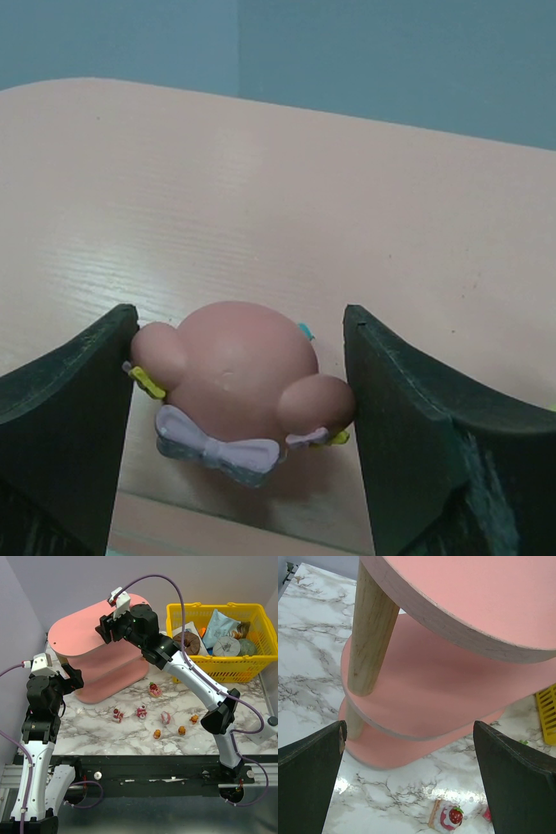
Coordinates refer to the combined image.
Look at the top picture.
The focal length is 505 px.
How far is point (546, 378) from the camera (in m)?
0.172
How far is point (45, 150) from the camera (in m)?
0.230
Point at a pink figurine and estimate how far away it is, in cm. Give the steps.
Location: (233, 370)
Edges: (157, 432), (310, 341)
Apparent span = √((310 − 157)² + (432 − 341)²) = 178 px
Real span ≈ 4.4 cm
Distance = focal length × real span / apparent span = 505 × 4.4 / 178 = 12.5 cm
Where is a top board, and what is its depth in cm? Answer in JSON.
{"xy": [233, 172], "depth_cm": 22.4}
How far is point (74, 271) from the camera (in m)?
0.193
